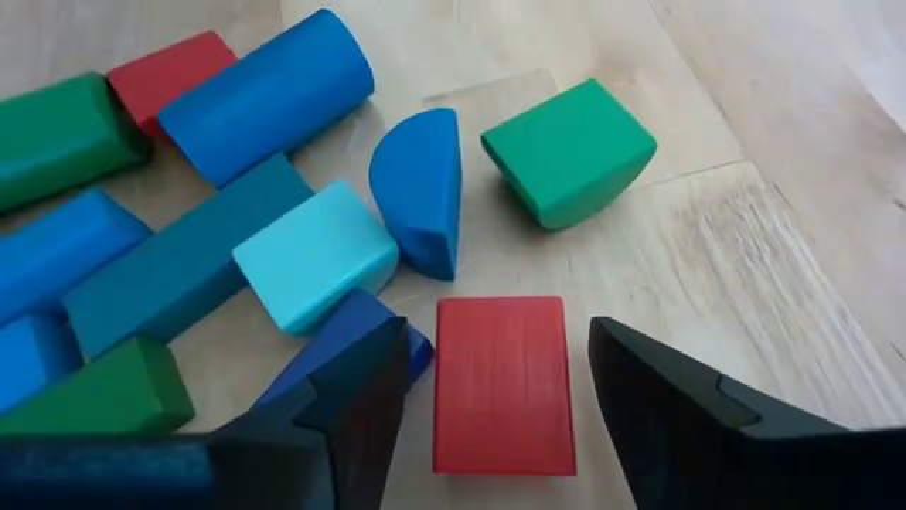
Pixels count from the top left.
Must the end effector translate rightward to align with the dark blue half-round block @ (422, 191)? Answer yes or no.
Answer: no
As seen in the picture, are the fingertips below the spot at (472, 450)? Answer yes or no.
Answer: no
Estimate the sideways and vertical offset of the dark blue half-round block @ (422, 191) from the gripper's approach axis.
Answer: 0.7 inches left / 1.3 inches up
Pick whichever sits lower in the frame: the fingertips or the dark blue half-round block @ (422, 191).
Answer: the fingertips
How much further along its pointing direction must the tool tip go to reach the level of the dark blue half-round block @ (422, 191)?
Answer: approximately 0.4 inches
